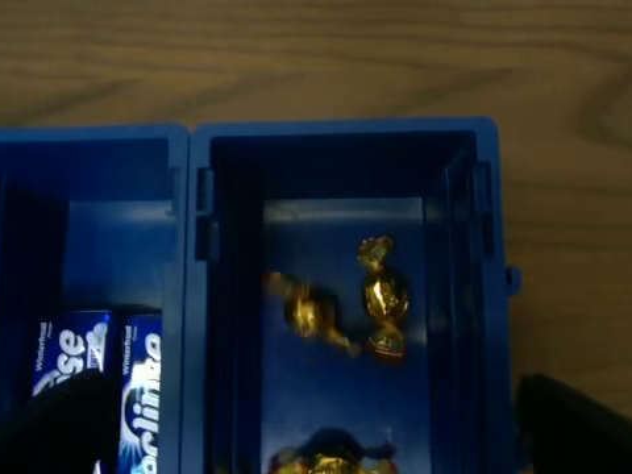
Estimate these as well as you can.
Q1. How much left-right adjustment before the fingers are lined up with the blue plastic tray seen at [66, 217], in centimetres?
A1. left: 13.1

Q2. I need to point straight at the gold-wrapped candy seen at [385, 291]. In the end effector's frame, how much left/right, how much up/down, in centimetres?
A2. right: 2.8, down: 4.0

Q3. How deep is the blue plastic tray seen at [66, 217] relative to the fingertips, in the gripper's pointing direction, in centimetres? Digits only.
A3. 12.1

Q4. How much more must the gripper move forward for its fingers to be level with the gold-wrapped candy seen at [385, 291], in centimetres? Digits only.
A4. 9.0

